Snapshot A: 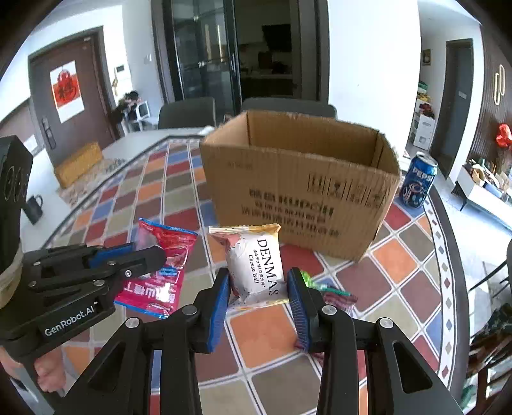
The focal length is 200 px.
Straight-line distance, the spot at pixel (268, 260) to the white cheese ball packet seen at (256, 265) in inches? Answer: 0.3
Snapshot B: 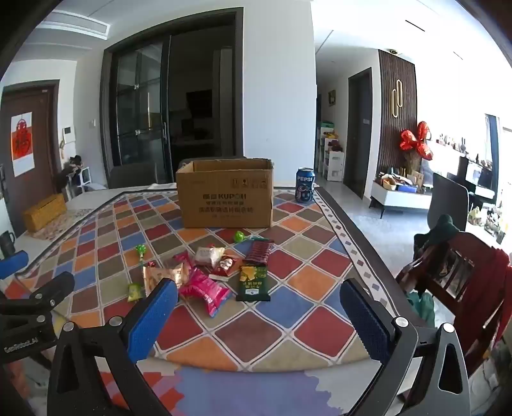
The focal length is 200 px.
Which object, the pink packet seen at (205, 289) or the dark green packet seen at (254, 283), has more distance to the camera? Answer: dark green packet
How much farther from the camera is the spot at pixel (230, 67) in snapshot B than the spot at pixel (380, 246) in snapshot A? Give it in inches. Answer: 42.8
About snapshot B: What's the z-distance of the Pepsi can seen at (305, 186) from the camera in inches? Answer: 24.5
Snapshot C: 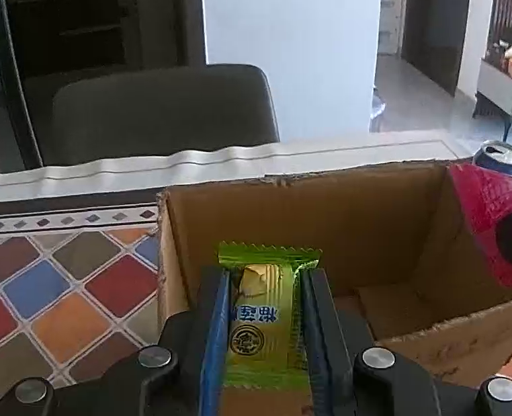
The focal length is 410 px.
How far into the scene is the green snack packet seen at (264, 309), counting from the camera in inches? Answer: 4.6
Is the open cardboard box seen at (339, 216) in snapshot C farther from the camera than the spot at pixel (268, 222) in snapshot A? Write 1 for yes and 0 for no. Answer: 1
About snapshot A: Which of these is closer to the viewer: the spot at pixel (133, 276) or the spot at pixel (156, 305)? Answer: spot at pixel (133, 276)
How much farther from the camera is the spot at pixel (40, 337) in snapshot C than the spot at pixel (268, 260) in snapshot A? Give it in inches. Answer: 9.8
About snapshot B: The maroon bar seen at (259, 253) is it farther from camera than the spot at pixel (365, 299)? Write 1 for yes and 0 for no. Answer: 1
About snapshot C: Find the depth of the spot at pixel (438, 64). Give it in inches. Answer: 113.4
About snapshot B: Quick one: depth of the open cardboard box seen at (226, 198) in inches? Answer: 17.9
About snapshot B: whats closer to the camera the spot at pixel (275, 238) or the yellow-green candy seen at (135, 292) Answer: yellow-green candy seen at (135, 292)
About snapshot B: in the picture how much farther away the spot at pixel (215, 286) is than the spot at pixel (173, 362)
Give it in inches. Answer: 3.9
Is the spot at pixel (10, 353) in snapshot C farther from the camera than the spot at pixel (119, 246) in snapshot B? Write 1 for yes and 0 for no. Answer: 0
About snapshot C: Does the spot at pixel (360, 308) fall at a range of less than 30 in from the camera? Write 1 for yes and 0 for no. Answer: 1
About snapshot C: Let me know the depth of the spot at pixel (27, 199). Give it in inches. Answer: 21.3
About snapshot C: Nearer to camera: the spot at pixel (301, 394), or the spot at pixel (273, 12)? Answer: spot at pixel (301, 394)
